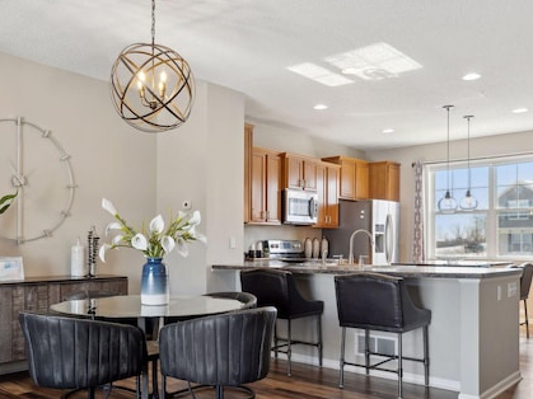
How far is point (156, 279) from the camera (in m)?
3.240
